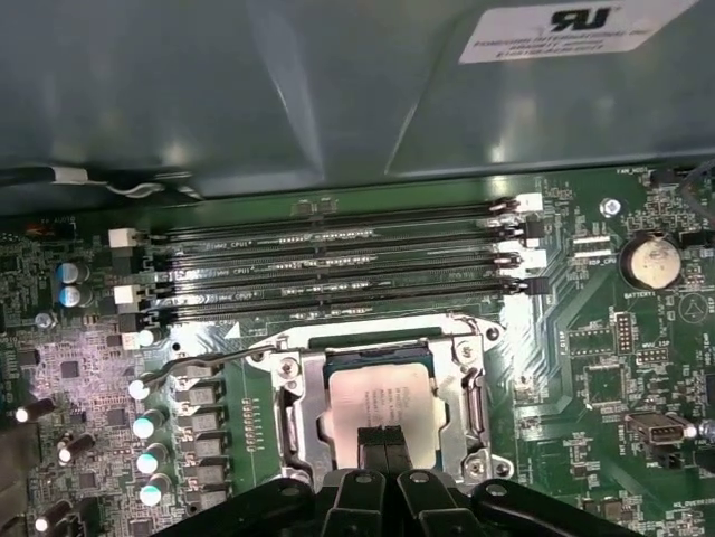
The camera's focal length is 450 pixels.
[request] In this image, is the coin battery seen at [650, 261] over 0.3 m away from the camera? (Y/N)
[reply] N
[request] The spot at [645, 254] nearer to the lens than the spot at [520, 151]? (Y/N)
[reply] N
[request] What depth would a depth sensor at the camera report for the cpu cover seen at [304, 408]? Answer in a sentence.
[reply] In this image, the depth of the cpu cover seen at [304, 408] is roughly 0.168 m.
